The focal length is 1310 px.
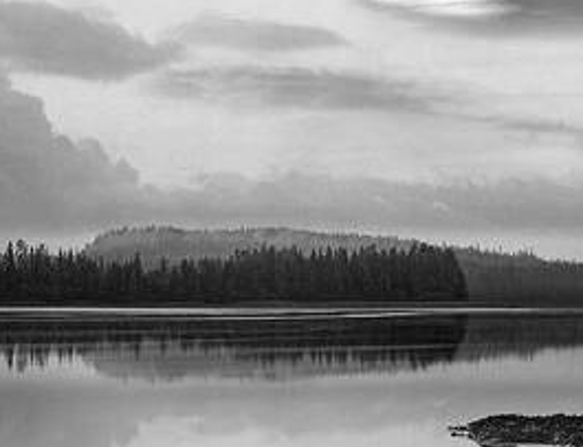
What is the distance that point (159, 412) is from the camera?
48410mm

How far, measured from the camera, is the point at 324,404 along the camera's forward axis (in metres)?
51.7

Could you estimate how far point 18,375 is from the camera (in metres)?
64.9

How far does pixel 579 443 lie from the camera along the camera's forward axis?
38895mm

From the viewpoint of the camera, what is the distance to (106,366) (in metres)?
71.6

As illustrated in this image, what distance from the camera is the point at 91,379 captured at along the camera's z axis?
207 feet

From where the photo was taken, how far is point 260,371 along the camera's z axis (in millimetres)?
67963

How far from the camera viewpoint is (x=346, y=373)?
68.0m
